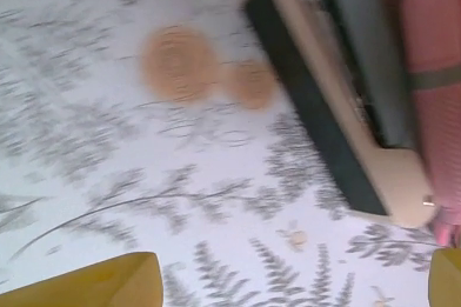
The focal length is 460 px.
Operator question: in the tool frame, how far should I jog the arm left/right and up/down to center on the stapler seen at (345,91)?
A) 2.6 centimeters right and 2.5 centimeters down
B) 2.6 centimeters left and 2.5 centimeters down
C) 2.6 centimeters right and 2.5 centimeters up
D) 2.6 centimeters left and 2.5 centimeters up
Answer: A)
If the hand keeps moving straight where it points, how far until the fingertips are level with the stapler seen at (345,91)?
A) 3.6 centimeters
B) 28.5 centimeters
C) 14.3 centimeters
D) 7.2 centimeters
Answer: C)
